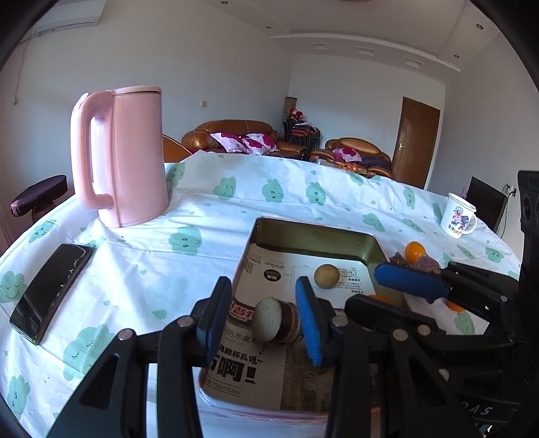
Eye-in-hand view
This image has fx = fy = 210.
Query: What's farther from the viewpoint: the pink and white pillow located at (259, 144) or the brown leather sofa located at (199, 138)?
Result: pink and white pillow
